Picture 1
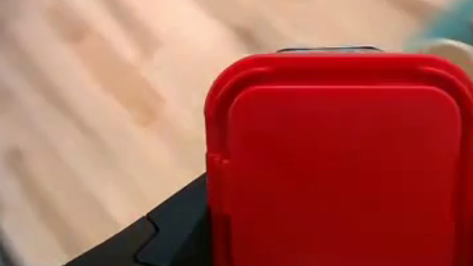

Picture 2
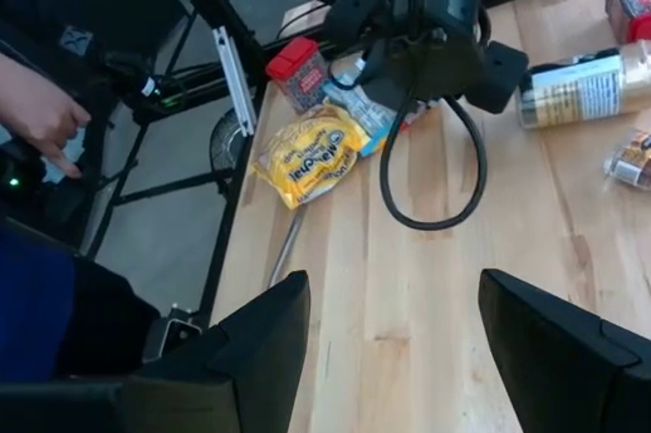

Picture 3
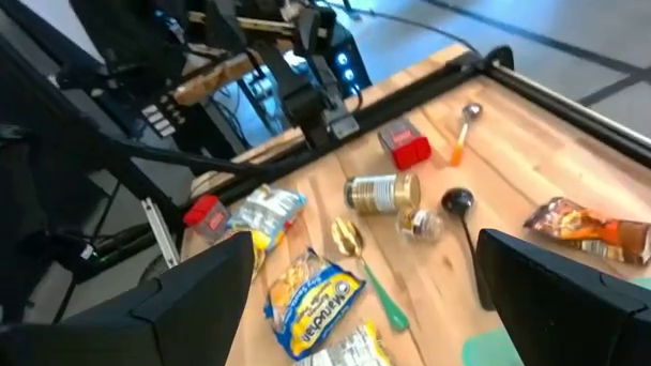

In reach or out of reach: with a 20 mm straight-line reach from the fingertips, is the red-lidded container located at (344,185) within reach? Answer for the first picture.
No

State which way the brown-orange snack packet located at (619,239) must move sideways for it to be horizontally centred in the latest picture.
Left

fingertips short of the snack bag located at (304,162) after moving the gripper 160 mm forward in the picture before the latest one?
Yes

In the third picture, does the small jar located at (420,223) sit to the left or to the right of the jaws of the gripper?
Right

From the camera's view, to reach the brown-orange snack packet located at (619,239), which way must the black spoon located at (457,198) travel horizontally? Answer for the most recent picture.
Right

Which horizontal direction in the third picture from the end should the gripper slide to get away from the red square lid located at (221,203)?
Right

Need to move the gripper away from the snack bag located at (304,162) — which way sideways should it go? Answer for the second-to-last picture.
Right

